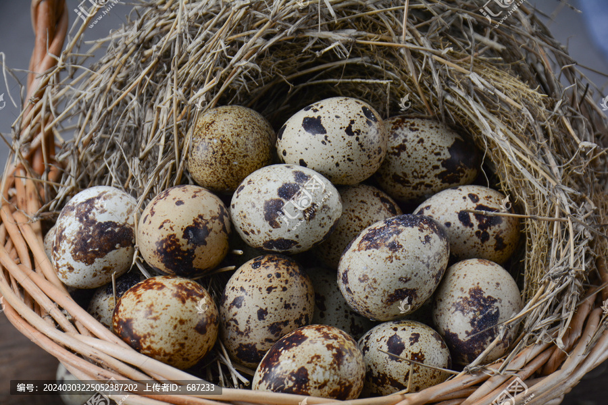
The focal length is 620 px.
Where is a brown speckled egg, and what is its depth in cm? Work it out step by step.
Pixel: (263, 306)
Edges: (230, 357), (294, 261)
Apparent size = sqrt((294 - 230)**2 + (357 - 261)**2) = 115 px
Actual size ~ 3.1 cm
Depth = focal length * actual size / apparent size = 620 * 3.1 / 115 = 16.7 cm
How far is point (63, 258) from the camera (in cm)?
17.7
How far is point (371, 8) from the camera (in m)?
0.194
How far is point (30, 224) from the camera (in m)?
0.195
